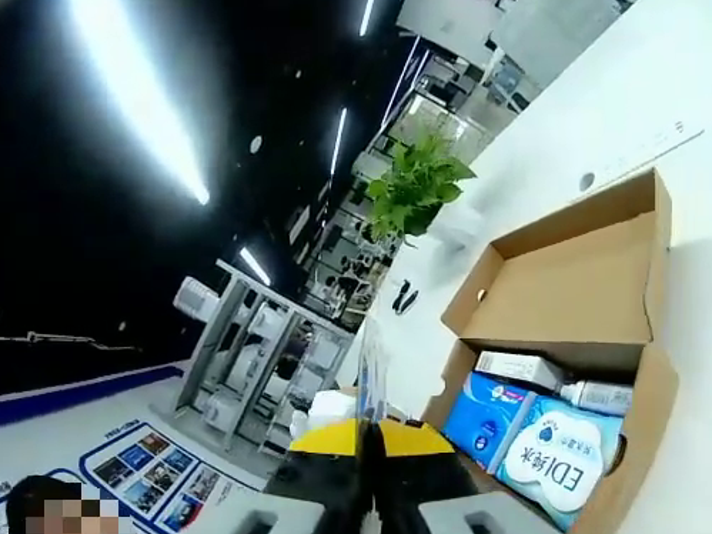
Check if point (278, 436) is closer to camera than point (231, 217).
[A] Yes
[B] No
[A] Yes
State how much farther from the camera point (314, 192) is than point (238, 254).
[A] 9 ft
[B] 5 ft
[B] 5 ft
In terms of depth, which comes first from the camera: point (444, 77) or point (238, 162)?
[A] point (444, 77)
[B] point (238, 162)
[B] point (238, 162)
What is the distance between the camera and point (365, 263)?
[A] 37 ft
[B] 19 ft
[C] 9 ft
[B] 19 ft
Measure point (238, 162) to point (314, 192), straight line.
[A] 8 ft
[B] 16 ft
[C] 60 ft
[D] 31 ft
[A] 8 ft
